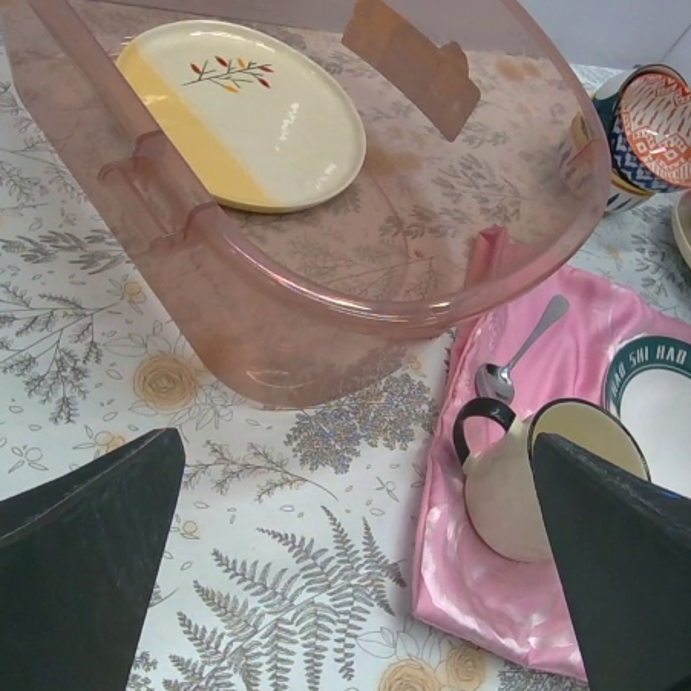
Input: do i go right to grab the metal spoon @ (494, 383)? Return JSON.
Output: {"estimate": true}
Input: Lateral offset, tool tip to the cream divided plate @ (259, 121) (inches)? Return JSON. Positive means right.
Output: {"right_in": -3.4}
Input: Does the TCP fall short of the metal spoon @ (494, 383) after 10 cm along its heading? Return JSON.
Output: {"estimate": true}
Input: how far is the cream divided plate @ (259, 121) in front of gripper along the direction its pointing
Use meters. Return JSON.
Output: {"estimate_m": 0.395}
